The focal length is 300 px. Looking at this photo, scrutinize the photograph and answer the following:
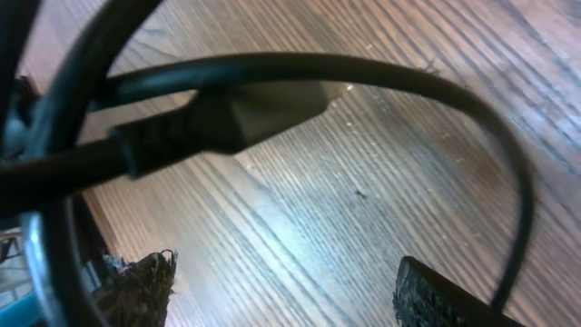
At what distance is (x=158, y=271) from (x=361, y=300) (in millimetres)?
123

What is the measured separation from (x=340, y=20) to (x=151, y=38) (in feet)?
0.54

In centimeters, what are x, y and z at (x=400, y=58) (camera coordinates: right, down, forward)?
(5.6, -5.1, 14.5)

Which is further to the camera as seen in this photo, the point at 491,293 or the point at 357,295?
the point at 357,295

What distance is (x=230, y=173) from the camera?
20.7 centimetres

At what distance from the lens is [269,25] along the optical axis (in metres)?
0.18

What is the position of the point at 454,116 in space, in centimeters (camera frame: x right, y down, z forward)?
(7.7, -2.1, 13.6)

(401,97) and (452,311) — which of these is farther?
(401,97)

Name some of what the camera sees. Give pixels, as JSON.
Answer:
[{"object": "cable plug", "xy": [235, 114]}]

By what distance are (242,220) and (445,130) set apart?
137 mm

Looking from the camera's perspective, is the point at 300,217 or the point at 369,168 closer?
the point at 369,168

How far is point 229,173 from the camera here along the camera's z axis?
0.682 feet

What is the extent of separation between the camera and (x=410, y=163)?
14.7 cm

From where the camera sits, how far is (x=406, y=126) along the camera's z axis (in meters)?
0.15

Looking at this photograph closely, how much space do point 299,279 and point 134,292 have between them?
0.427 ft

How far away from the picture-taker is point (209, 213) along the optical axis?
0.22 meters

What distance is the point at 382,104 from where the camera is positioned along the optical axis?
5.97 inches

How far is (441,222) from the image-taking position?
142 mm
